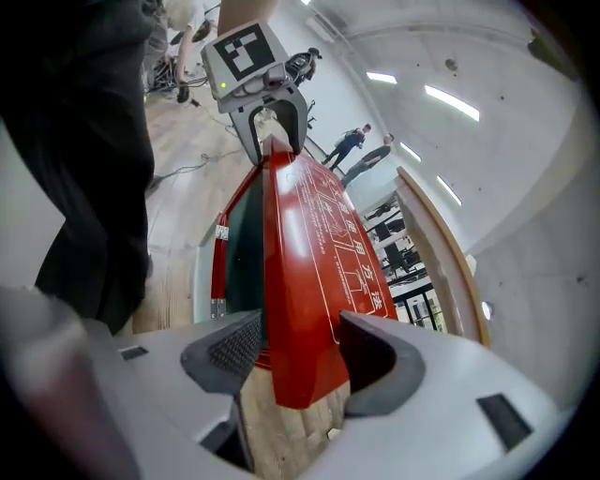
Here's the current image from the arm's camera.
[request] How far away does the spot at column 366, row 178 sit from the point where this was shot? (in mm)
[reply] It's roughly 5419 millimetres from the lens.
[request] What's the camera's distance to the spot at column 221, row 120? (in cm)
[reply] Maybe 115.2 centimetres.
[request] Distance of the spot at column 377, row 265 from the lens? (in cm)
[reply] Roughly 21.2 centimetres.
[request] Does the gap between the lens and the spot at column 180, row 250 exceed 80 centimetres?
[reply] no
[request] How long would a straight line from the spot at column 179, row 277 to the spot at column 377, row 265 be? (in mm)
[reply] I'd say 625 millimetres.
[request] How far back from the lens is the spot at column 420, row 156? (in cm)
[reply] Roughly 403.5 centimetres.
